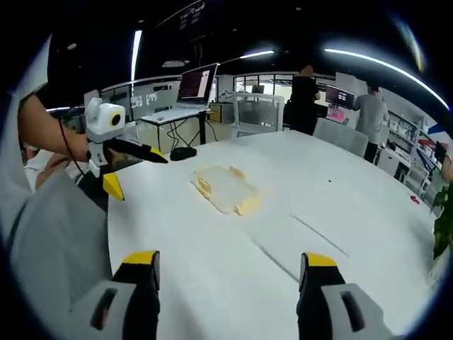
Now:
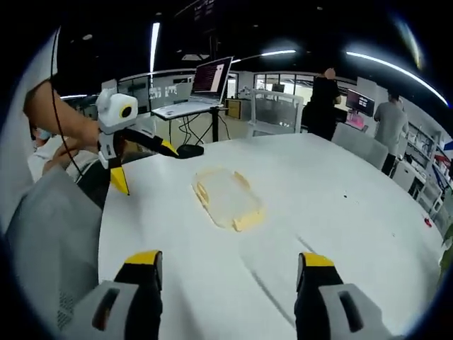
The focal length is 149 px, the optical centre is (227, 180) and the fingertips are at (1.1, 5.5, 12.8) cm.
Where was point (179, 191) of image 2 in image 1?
[178, 189]
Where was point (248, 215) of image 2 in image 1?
[248, 200]
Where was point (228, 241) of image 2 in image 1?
[232, 224]
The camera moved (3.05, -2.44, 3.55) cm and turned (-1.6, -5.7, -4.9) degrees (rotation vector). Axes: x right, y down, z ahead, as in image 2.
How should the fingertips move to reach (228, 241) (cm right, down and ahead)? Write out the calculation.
In image 1: (232, 224)
Lens distortion: too large to triangulate
Estimated depth ≈ 22.8 cm
Right of the camera ≈ 0.3 cm
Down from the camera ≈ 9.9 cm
Offset = (right, down, depth) - fingertips = (0.3, 9.9, 22.8) - (1.1, 5.5, 12.8) = (-0.8, 4.4, 10.0) cm
Between the fingers? no
